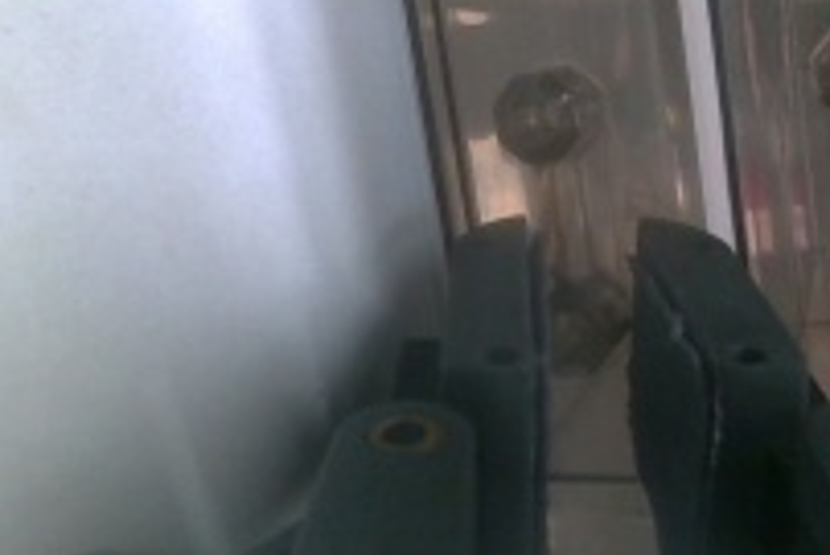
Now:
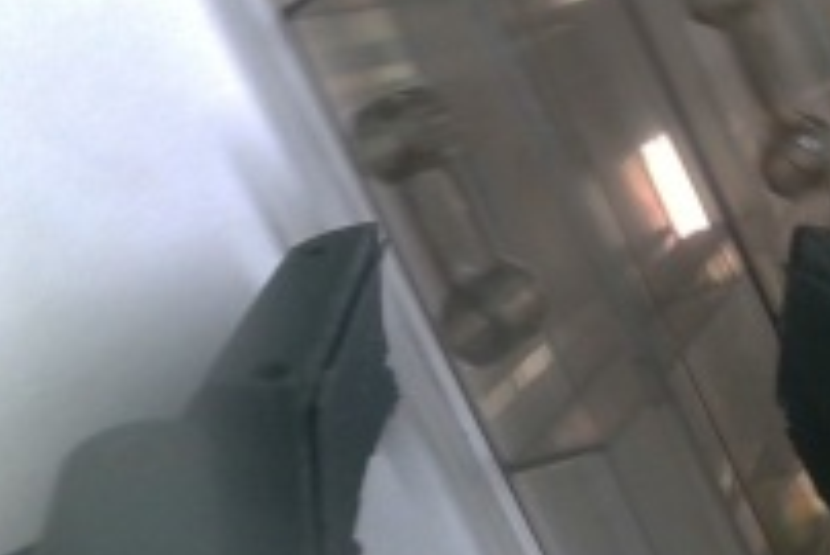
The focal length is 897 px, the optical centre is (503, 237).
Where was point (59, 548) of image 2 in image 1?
on the gripper
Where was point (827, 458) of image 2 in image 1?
on the gripper
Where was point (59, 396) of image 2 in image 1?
out of view
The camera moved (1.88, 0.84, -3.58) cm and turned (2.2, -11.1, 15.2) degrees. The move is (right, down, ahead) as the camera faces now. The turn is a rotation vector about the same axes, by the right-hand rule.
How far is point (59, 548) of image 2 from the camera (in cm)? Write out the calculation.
In image 1: it moves with the camera, so can't triangulate
Estimated depth ≈ 5.2 cm
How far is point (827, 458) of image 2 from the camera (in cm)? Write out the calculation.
In image 1: it moves with the camera, so can't triangulate
Estimated depth ≈ 8.2 cm
